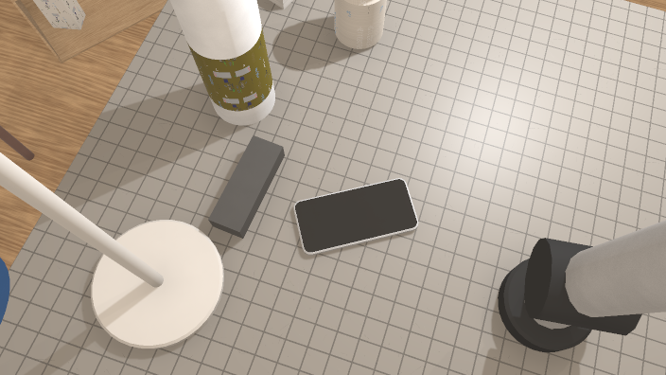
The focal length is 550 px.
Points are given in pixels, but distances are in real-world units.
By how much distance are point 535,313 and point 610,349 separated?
0.179 metres

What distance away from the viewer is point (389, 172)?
73.9cm

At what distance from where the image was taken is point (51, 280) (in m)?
0.689

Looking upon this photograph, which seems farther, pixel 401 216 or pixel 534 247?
pixel 401 216

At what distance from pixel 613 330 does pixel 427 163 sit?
12.24 inches

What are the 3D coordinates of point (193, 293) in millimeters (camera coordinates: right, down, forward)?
(-166, 126, 667)

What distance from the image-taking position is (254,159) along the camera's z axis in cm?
71.7

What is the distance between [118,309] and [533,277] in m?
0.474

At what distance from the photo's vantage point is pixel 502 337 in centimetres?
65.7

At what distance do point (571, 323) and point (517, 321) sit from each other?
0.096m

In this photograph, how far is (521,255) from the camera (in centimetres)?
69.4

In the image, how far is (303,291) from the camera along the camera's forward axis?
2.233ft

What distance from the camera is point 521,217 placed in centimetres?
71.3

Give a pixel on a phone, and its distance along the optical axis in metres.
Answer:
(355, 216), 0.707 metres

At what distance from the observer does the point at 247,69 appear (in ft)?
2.145

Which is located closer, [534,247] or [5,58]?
[534,247]

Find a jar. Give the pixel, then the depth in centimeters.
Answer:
[359, 1], 71.6 centimeters

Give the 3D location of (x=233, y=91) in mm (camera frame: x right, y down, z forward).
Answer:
(-123, -119, 684)

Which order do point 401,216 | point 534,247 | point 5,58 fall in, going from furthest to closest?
1. point 5,58
2. point 401,216
3. point 534,247
